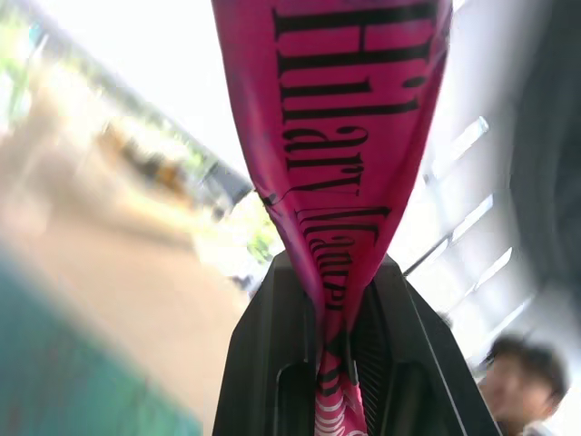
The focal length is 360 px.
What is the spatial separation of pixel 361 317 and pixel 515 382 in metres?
1.094

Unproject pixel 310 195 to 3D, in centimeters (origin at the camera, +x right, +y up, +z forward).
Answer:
(0.3, 0.4, 5.8)

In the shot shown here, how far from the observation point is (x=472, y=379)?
58mm

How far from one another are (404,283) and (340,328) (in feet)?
0.050

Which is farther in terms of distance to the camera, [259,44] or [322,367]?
[322,367]

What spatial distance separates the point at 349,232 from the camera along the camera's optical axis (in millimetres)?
61

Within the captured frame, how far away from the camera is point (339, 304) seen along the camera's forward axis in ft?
0.226

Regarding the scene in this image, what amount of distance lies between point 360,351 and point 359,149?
4.0 cm

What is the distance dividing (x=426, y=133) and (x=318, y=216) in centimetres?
2.1

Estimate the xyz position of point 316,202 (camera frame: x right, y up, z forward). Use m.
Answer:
(0.004, 0.003, 0.059)

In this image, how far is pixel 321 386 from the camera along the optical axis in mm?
75

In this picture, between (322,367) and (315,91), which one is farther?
(322,367)

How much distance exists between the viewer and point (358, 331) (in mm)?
71

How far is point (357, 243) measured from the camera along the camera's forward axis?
0.062 meters

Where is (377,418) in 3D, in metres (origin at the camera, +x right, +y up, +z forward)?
(0.016, -0.036, 0.064)

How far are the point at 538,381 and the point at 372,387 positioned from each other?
111.1 centimetres

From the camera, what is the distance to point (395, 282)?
2.73 inches

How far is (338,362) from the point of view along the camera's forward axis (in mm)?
75

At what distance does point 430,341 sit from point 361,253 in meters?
0.019

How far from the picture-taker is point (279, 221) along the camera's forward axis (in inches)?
2.41

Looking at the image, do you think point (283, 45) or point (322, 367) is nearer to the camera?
point (283, 45)
